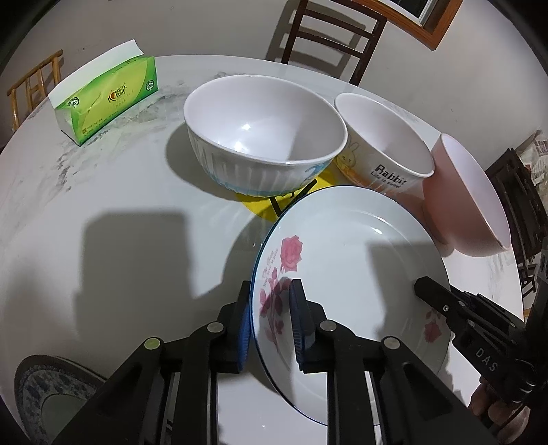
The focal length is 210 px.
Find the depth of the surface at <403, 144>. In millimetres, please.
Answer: 190 mm.
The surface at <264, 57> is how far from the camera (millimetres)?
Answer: 700 mm.
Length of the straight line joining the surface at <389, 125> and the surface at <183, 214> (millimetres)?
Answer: 233 mm.
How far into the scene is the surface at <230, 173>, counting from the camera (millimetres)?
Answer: 116 mm.
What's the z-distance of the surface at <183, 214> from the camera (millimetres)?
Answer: 146 mm.
